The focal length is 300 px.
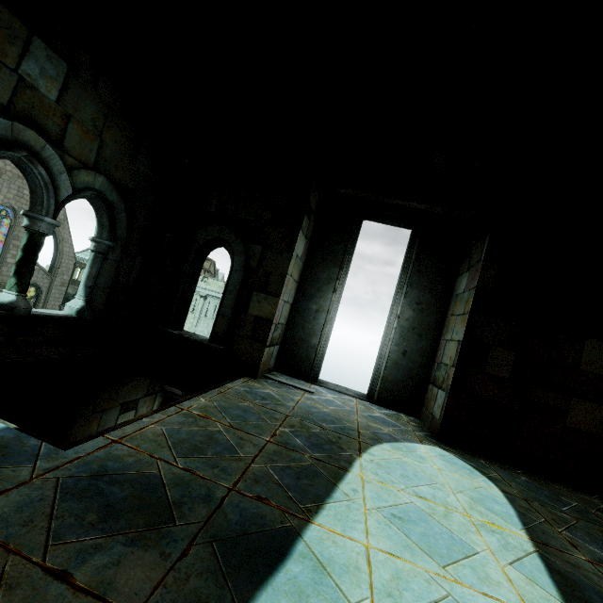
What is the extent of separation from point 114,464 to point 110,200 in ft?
12.7

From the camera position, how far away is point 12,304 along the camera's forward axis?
353 cm

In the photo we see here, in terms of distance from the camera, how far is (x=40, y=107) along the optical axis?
331 centimetres

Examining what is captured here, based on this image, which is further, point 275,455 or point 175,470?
point 275,455

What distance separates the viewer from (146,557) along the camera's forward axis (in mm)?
1384

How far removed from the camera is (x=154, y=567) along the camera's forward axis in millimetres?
1347

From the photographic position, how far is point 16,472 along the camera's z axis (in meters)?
1.66

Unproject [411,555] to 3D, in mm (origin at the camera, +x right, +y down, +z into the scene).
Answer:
(698, 1614, 1916)

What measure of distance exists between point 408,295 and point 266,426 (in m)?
4.15

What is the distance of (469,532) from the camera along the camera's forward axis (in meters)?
2.38

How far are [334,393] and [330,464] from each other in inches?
127

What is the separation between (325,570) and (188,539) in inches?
29.1

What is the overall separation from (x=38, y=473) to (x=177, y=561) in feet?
3.21

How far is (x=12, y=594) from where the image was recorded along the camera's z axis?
3.58 feet

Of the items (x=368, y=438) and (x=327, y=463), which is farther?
(x=368, y=438)

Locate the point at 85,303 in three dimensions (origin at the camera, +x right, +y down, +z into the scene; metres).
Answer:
(-3.23, 0.04, 4.50)

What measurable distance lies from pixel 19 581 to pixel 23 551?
146mm

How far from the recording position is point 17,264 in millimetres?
3594

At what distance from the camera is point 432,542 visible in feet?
6.95

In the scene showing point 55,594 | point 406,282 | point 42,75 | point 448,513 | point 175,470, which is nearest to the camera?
point 55,594

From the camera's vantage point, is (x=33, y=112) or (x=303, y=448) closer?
(x=303, y=448)

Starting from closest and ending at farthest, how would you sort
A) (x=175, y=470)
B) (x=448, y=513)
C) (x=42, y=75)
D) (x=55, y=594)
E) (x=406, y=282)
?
1. (x=55, y=594)
2. (x=175, y=470)
3. (x=448, y=513)
4. (x=42, y=75)
5. (x=406, y=282)

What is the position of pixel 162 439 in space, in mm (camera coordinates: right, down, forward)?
(-1123, 1115, 2436)
